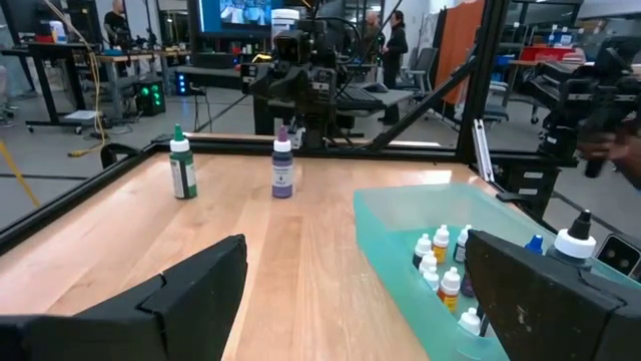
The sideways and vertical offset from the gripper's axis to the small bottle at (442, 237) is 0.13 meters right and 0.14 meters down.
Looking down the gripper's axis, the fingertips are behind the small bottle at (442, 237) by 0.25 meters.
